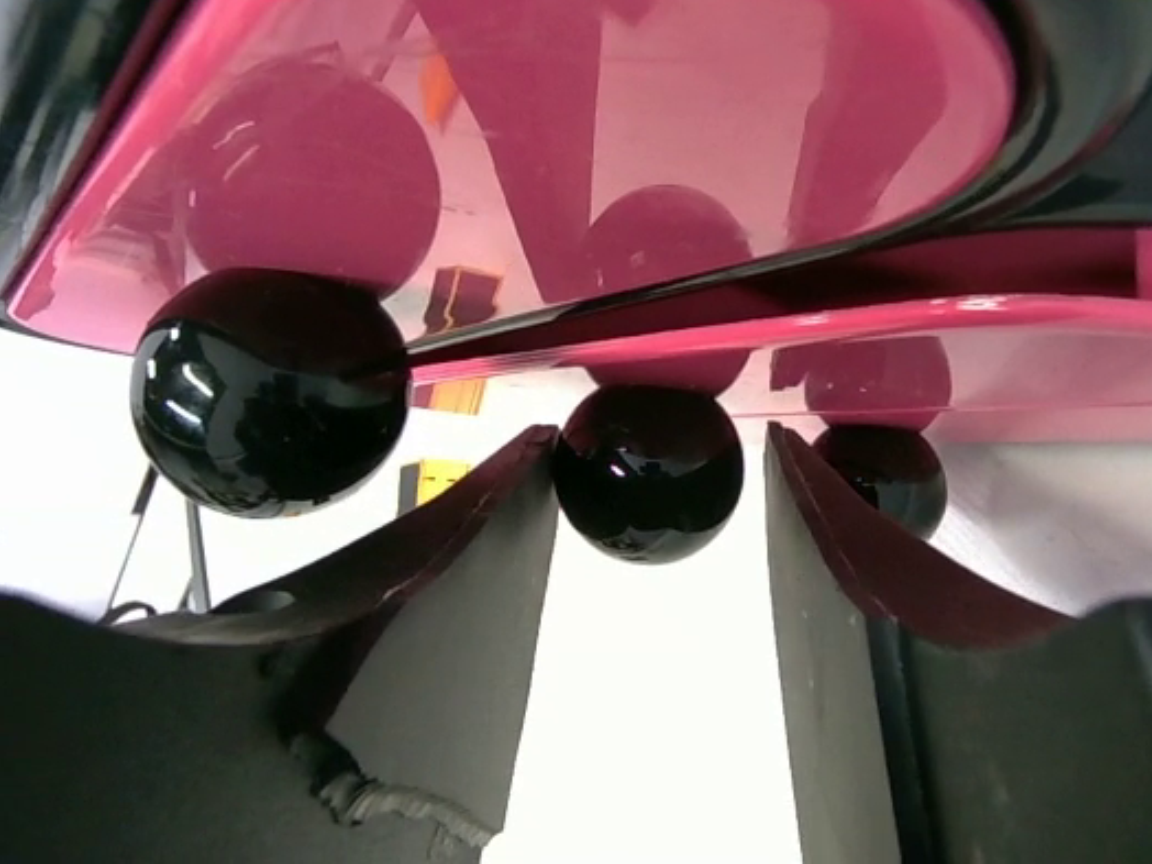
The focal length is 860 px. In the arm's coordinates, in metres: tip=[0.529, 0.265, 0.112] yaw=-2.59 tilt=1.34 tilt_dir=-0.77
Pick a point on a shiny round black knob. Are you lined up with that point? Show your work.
Shiny round black knob: pixel (271, 379)
Spot straight below the gripper: (663, 445)
Error right in the picture ≈ 0.015 m, after correcting for the viewing angle (in raw pixels, the point is left of the landing spot)
Error up in the picture ≈ -0.007 m, after correcting for the viewing angle (in raw pixels, the point is above the landing spot)
Picture right, in the arm's axes = (cos(yaw), sin(yaw)) = (cos(-2.59), sin(-2.59)) = (-0.852, -0.524)
Picture up, in the arm's axes = (-sin(yaw), cos(yaw)) = (0.524, -0.852)
Move = error right × picture right + error up × picture up = 0.015 × (-0.852, -0.524) + (-0.007) × (0.524, -0.852) = (-0.016, -0.002) m
Target = tip + move = (0.529, 0.265) + (-0.016, -0.002) = (0.513, 0.263) m
Distance to move = √((-0.016)² + (-0.002)²) = 0.016 m
Lined up (within 0.02 m)? 0.016 < 0.02, so yes
